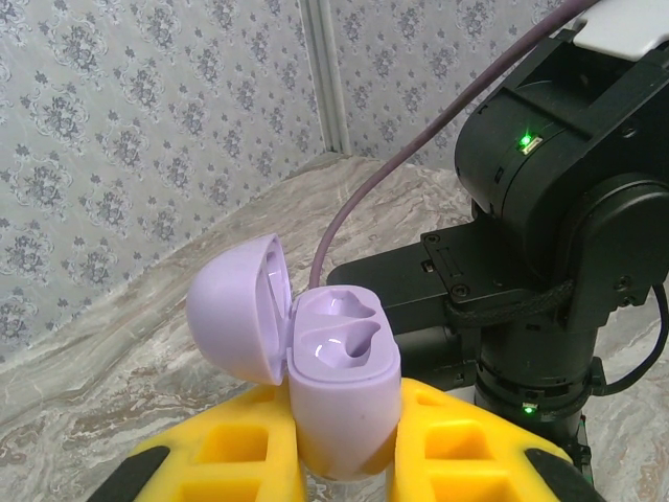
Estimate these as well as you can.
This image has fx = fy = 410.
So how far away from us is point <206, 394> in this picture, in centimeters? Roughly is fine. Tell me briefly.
Measured from the camera, point <206, 394> is 41 cm away.
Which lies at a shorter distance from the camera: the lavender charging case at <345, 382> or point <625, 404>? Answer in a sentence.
Of the two, the lavender charging case at <345, 382> and point <625, 404>, the one nearest the camera is the lavender charging case at <345, 382>.
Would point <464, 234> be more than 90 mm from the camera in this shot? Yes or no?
yes
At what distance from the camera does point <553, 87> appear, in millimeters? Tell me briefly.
The camera is separated from point <553, 87> by 151 mm.
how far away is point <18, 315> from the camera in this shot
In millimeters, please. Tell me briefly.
Point <18, 315> appears at a camera distance of 512 mm.
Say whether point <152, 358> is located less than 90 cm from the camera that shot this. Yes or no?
yes
